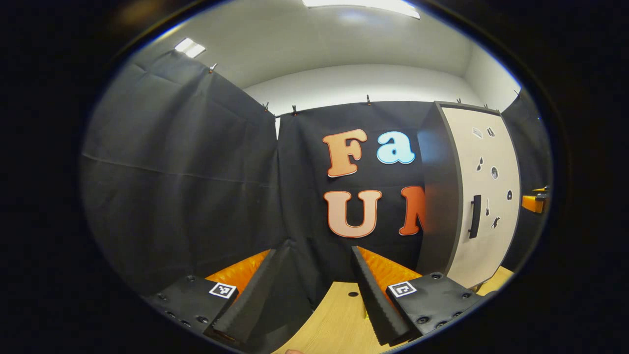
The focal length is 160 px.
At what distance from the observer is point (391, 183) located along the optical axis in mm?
799

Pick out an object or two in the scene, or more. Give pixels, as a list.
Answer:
- wooden table [339,319]

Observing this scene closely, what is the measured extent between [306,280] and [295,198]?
0.669 m

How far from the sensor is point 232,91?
25.68 inches

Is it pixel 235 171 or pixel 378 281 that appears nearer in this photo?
pixel 378 281

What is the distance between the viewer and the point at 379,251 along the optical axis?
763 millimetres

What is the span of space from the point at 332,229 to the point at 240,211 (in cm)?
54.7

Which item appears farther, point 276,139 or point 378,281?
point 276,139

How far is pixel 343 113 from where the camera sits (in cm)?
100.1

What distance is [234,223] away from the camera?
0.624 meters

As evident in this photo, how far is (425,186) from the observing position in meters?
0.594

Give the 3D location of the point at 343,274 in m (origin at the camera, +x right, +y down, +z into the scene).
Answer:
(0.193, 0.708, 0.840)

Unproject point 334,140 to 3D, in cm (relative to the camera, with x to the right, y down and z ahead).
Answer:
(13.7, -27.7, 98.1)

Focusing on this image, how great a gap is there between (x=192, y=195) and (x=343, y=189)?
2.547 ft

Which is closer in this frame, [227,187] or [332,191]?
[227,187]

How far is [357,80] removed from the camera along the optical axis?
53.37 inches

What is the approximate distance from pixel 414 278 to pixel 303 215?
94.7cm

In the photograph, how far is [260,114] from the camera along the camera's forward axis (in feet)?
3.058
